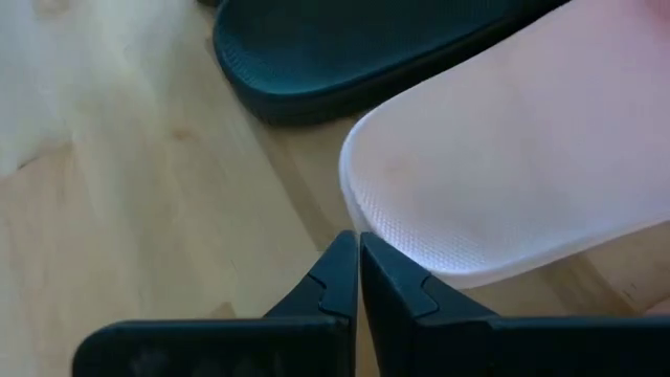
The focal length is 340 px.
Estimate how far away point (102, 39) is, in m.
0.206
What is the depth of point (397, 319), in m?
0.070
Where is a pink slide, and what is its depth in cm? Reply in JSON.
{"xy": [506, 163], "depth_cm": 13.7}
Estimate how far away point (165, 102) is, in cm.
18.3
